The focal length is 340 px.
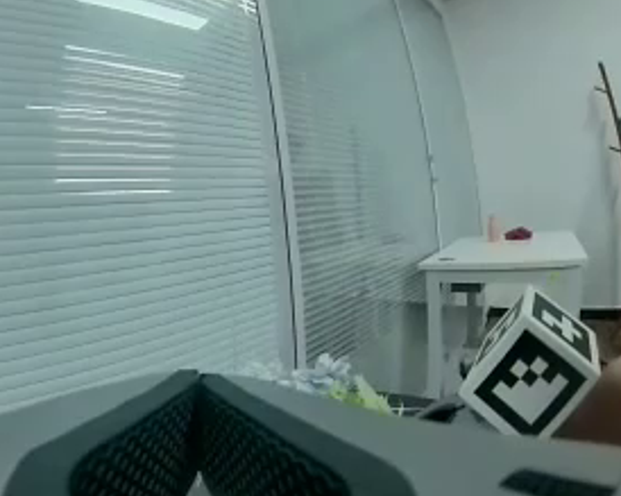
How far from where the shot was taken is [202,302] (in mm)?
638

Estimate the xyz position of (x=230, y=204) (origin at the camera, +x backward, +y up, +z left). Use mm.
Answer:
(-686, 88, 162)

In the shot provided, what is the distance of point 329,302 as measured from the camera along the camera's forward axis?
952 millimetres

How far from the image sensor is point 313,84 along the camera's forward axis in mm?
915

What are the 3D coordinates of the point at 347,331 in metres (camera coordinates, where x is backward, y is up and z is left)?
(-1.029, -0.244, -0.113)

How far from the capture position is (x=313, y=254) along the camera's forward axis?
2.936 feet

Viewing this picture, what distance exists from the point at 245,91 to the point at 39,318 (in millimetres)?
623

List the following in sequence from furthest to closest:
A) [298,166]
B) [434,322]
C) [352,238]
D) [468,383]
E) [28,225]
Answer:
[434,322] > [352,238] > [298,166] > [28,225] > [468,383]

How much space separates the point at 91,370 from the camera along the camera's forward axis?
0.46 metres

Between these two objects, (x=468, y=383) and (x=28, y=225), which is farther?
(x=28, y=225)

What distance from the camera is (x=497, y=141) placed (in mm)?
2337

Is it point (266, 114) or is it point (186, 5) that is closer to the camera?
point (186, 5)

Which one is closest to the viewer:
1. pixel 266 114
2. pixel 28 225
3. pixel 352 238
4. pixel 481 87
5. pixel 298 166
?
pixel 28 225

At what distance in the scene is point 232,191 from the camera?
2.259 ft

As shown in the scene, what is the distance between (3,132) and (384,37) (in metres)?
1.45

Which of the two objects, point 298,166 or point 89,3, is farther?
point 298,166

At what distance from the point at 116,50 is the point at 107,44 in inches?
0.81

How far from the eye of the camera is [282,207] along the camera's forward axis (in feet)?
2.64

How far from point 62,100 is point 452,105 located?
7.153 ft

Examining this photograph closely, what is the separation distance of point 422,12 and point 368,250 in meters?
1.70

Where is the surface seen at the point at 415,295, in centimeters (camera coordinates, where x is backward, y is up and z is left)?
(-143.6, -19.2, -42.6)

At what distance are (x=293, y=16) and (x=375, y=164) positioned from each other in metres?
0.54

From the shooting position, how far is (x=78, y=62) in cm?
41.3
